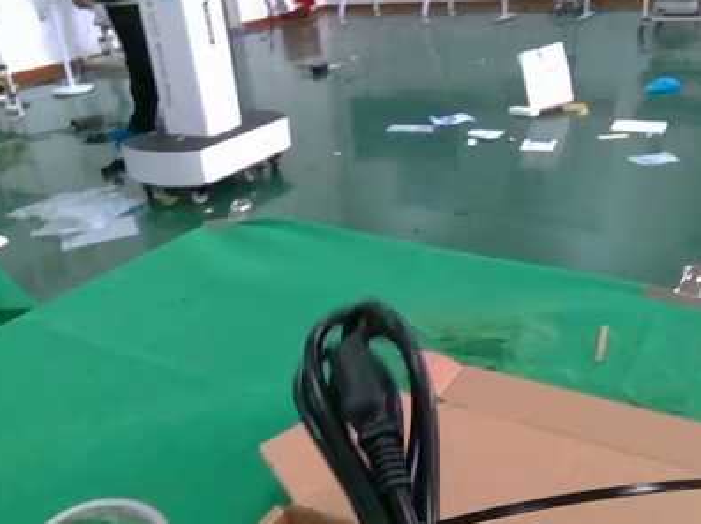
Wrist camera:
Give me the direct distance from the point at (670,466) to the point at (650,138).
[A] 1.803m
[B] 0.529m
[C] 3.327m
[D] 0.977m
[C] 3.327m
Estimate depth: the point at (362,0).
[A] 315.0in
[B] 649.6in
[A] 315.0in
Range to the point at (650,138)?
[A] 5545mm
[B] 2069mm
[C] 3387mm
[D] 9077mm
[C] 3387mm
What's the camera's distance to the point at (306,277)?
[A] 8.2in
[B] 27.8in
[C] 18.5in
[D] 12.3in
[B] 27.8in
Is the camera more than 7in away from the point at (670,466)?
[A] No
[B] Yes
[B] Yes
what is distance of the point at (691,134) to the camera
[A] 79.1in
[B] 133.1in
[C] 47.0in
[B] 133.1in
